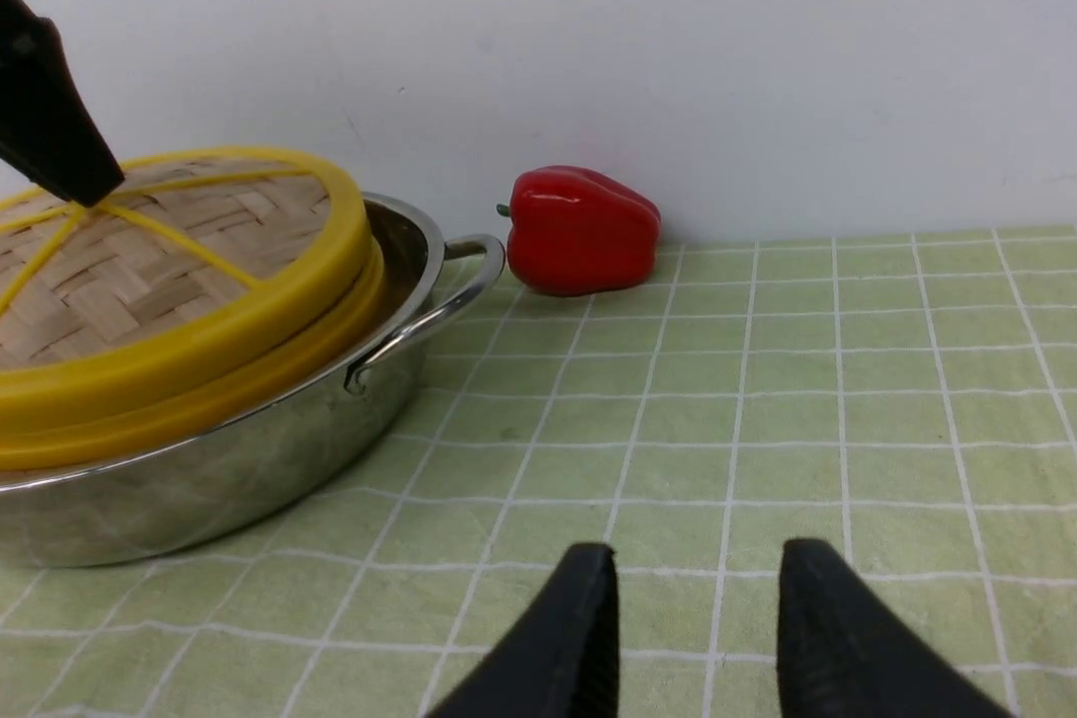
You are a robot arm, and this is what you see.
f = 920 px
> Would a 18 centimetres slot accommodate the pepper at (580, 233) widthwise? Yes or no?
yes
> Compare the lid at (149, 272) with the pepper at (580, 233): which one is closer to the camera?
the lid
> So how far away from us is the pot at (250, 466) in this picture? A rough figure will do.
approximately 32 centimetres
